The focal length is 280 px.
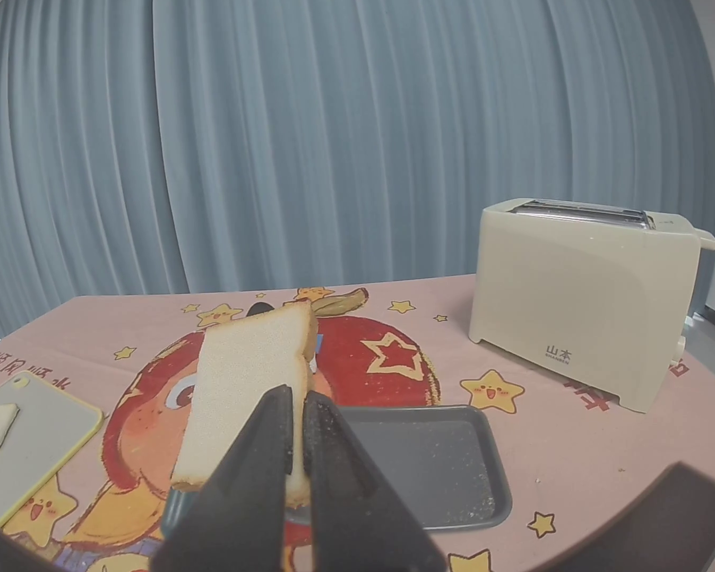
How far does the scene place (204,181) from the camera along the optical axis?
894mm

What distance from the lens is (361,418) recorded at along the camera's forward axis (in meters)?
0.237

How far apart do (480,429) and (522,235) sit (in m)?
0.178

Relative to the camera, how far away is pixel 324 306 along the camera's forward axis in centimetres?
45.6

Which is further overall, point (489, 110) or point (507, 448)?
point (489, 110)

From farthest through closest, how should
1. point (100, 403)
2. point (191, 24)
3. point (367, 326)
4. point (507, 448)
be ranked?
1. point (191, 24)
2. point (367, 326)
3. point (100, 403)
4. point (507, 448)

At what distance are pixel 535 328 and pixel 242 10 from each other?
4.055 ft

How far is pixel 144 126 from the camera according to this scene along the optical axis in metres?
0.745

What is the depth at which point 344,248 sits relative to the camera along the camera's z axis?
1020 millimetres

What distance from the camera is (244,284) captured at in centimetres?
105.1

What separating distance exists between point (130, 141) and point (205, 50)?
0.490m

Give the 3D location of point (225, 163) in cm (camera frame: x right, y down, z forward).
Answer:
(-47.5, -45.0, 86.7)

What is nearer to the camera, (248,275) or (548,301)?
(548,301)

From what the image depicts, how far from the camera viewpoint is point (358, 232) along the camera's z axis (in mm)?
999

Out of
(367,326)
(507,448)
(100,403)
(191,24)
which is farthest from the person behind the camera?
(191,24)

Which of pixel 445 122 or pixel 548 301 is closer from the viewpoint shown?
pixel 548 301

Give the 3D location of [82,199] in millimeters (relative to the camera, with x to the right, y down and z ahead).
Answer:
(-1337, -398, 885)

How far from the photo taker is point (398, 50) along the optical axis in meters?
0.758

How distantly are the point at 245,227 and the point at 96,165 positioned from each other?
0.809 metres

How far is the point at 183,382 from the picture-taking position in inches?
11.00

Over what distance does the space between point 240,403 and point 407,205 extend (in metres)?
0.976

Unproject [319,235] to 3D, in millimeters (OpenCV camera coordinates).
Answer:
(-139, -185, 1001)

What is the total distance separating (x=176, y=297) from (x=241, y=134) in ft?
2.302
